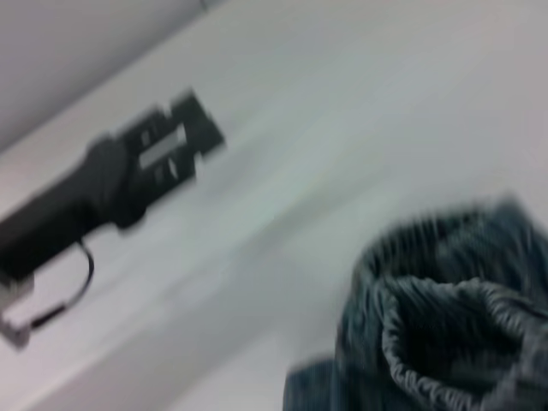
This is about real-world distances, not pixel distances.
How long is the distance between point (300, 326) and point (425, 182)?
0.434 feet

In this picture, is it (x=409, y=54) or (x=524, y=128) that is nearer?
(x=524, y=128)

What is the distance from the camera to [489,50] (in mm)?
413

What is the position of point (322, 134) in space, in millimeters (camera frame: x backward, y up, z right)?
(-429, 60, 35)

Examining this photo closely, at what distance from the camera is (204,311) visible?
0.37m

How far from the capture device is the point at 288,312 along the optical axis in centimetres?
34.1

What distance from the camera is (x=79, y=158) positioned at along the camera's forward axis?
1.743ft

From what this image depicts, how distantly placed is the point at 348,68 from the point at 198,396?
0.30 meters

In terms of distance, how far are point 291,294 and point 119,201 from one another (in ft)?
0.42

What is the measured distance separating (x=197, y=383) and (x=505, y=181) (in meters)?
0.24

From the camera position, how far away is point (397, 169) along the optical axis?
378mm

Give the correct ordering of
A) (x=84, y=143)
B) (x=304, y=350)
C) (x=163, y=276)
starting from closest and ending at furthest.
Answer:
(x=304, y=350) < (x=163, y=276) < (x=84, y=143)

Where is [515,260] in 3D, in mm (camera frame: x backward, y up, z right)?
(-275, -28, 123)

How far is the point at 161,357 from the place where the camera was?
0.36m

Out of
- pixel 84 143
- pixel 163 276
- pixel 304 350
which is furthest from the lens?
pixel 84 143

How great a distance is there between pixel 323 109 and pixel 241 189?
0.329 feet

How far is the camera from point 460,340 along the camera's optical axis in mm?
262

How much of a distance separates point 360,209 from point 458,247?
0.318 feet

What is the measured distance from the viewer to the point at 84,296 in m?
0.42

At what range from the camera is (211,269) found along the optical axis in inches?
15.24

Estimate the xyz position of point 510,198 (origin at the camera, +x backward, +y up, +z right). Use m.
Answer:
(-0.332, 0.005, 0.147)

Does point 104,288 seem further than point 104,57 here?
No

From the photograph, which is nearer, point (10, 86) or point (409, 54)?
point (409, 54)
